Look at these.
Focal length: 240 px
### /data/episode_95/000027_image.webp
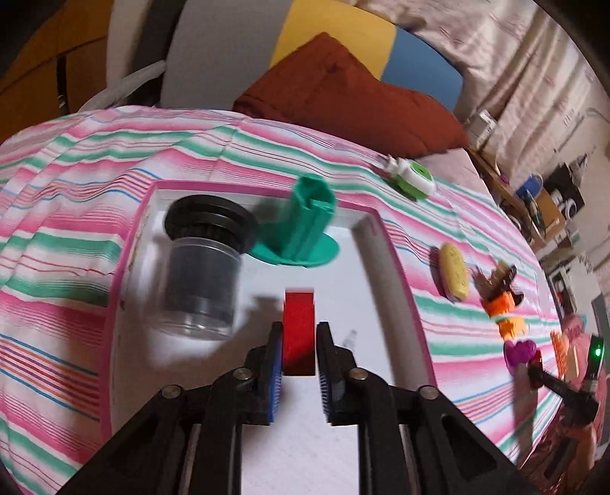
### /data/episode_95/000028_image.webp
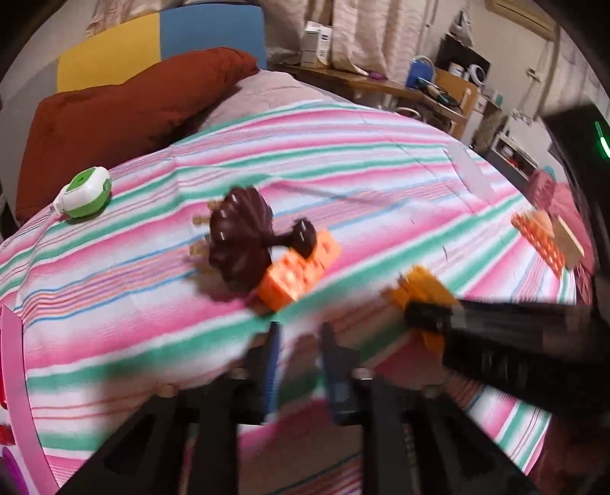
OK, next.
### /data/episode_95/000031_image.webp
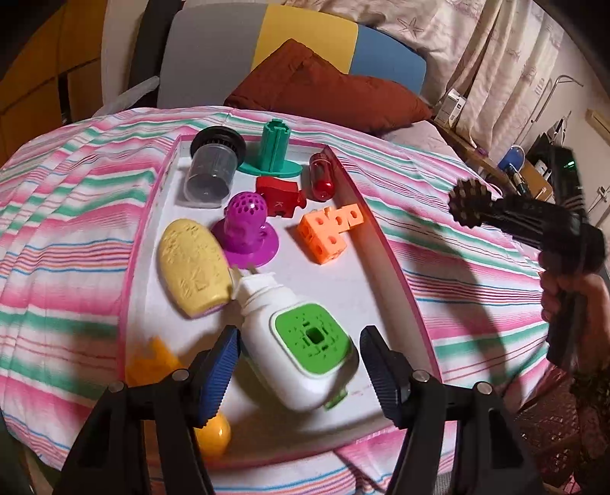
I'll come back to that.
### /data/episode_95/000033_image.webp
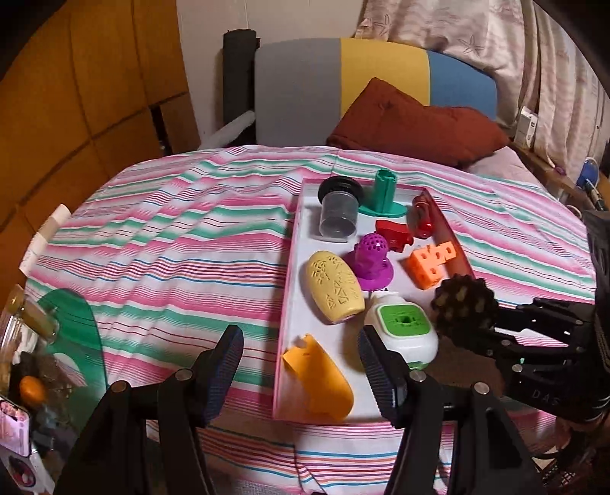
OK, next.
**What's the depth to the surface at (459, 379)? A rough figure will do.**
Approximately 154 millimetres.

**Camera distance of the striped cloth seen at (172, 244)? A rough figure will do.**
Approximately 296 millimetres.

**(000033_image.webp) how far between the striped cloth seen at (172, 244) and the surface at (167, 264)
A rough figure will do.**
Approximately 38 millimetres.

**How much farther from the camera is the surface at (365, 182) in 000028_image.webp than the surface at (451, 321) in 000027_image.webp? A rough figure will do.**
41 millimetres.

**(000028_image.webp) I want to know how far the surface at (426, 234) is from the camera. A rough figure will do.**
Approximately 202 millimetres.

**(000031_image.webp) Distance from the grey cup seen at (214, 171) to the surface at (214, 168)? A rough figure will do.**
Approximately 5 millimetres.

